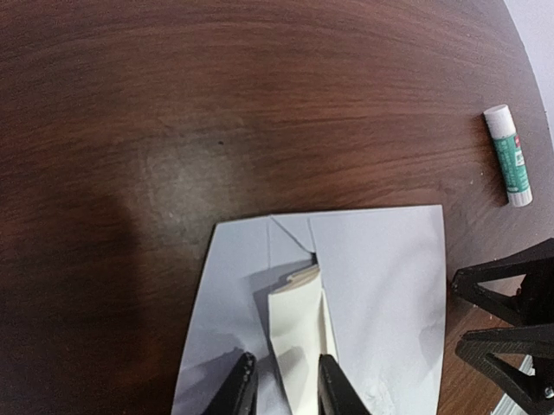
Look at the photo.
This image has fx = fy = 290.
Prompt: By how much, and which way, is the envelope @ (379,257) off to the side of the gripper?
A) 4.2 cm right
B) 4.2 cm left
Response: A

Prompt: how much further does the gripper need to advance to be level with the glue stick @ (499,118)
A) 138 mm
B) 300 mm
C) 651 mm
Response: A

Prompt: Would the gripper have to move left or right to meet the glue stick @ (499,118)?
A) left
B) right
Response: B

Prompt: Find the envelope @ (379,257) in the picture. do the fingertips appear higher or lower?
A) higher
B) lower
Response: B

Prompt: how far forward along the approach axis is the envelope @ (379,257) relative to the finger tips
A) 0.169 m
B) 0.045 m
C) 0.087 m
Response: B

